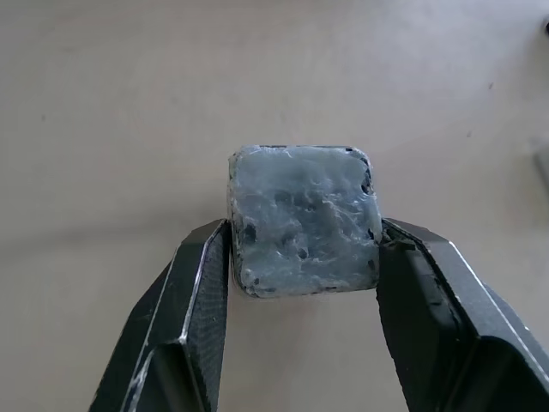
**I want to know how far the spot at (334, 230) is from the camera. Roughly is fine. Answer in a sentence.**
Along the camera's viewing axis, the spot at (334, 230) is 4 in out.

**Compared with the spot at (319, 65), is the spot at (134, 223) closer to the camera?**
yes

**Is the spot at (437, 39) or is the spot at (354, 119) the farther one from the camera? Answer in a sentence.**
Of the spot at (437, 39) and the spot at (354, 119), the more remote from the camera is the spot at (437, 39).

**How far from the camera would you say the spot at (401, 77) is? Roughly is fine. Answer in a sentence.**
The range from the camera to the spot at (401, 77) is 6 in.

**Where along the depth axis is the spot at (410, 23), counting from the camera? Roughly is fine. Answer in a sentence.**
The z-distance from the camera to the spot at (410, 23) is 7 in.

